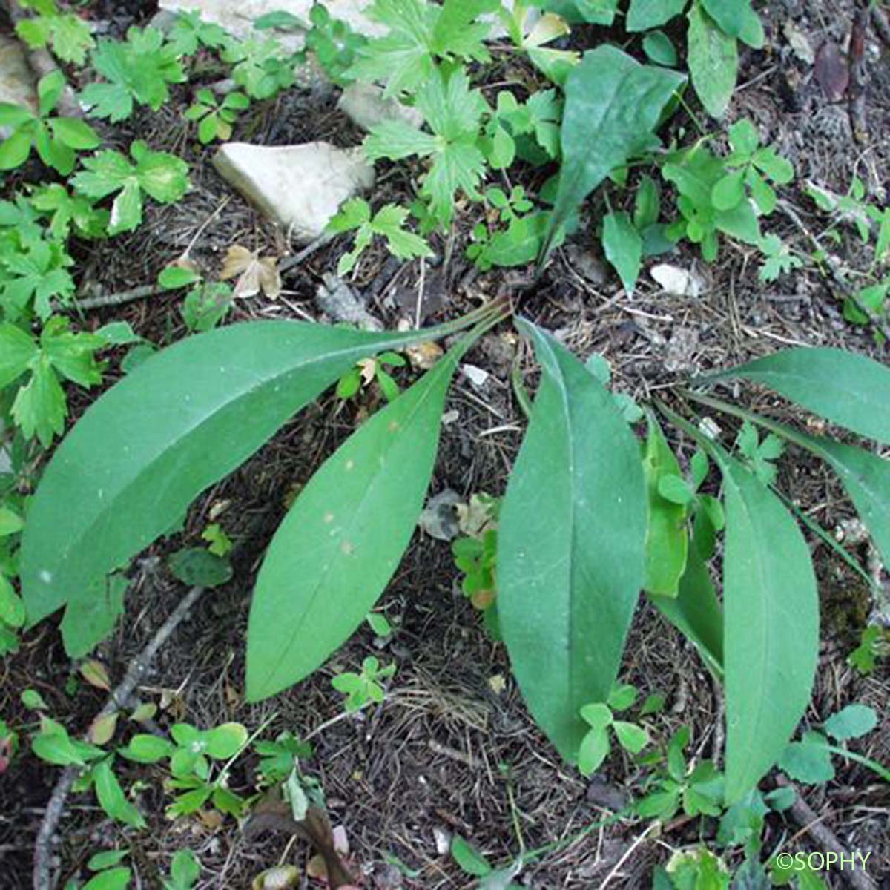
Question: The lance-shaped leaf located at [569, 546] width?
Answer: For the lance-shaped leaf located at [569, 546], the width is 57 mm.

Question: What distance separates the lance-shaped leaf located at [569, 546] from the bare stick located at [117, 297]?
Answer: distance from the lance-shaped leaf located at [569, 546] to the bare stick located at [117, 297] is roughly 263 mm

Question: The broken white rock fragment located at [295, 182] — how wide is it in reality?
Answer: The breadth of the broken white rock fragment located at [295, 182] is about 42 mm.

